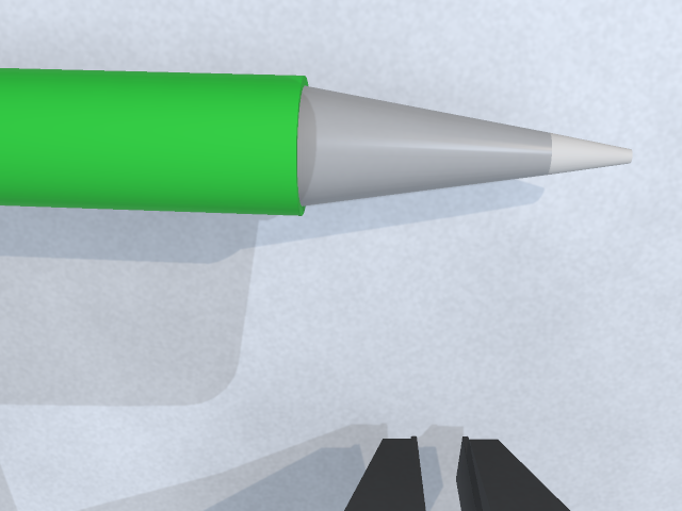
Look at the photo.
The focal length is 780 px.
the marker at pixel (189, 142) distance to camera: 8 cm
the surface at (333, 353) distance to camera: 11 cm
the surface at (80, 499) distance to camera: 12 cm
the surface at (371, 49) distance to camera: 9 cm
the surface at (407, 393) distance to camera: 11 cm
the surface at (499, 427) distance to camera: 11 cm
